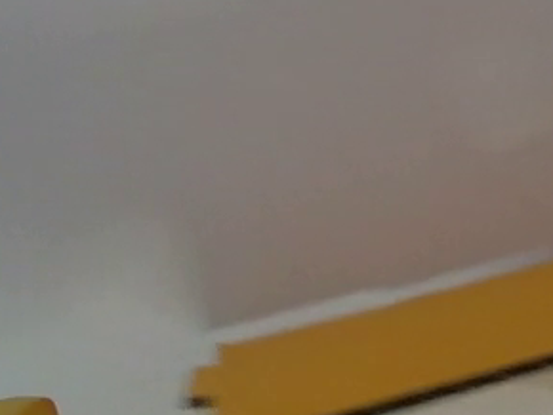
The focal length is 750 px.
The z-distance from the camera to the point at 235,233 is 17.7 cm.
The estimated depth of the point at 142,322 from the camera is 17.5 cm.
From the viewpoint of this photo, the point at 378,280 is 18.0 cm away.
